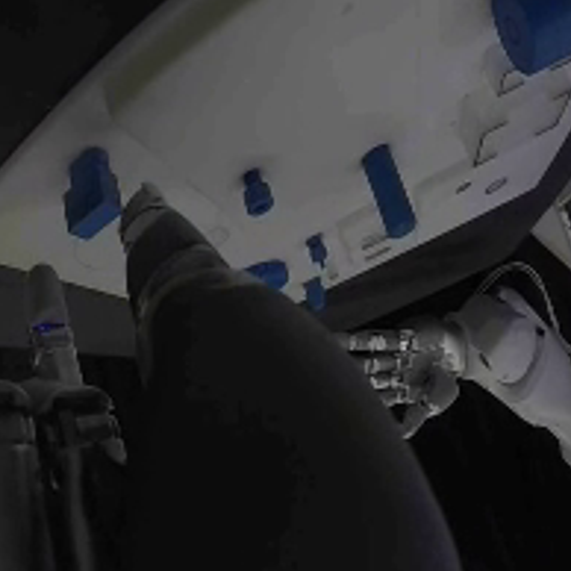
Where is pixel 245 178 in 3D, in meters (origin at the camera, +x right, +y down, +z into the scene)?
(-0.017, -0.040, 0.184)

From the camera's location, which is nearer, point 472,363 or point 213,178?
point 213,178

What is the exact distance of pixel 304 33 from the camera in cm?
12.8

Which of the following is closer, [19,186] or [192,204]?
[19,186]

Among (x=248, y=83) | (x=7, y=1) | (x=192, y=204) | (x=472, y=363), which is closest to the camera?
(x=7, y=1)

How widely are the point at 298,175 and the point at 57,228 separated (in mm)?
127

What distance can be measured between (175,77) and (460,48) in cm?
14.8

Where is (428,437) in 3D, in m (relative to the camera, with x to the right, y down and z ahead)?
(0.446, 0.345, 1.157)

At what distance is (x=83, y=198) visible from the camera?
0.458ft

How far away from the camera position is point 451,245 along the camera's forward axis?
523 mm

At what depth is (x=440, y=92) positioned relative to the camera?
0.213 m

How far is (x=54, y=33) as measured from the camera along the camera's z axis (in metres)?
0.106

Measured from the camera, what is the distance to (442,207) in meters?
0.349

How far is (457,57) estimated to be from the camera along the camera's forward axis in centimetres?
19.1

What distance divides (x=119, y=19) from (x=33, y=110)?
0.045m

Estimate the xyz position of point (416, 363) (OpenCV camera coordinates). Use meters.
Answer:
(0.174, 0.077, 0.517)

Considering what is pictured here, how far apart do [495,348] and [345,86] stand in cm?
43.7

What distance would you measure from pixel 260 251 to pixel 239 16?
7.96 inches

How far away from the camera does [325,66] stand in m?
0.145

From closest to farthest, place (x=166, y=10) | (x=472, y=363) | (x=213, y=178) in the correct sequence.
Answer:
(x=166, y=10)
(x=213, y=178)
(x=472, y=363)

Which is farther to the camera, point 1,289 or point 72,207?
point 1,289

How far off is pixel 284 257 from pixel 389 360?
0.785 feet

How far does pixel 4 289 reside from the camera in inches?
8.18
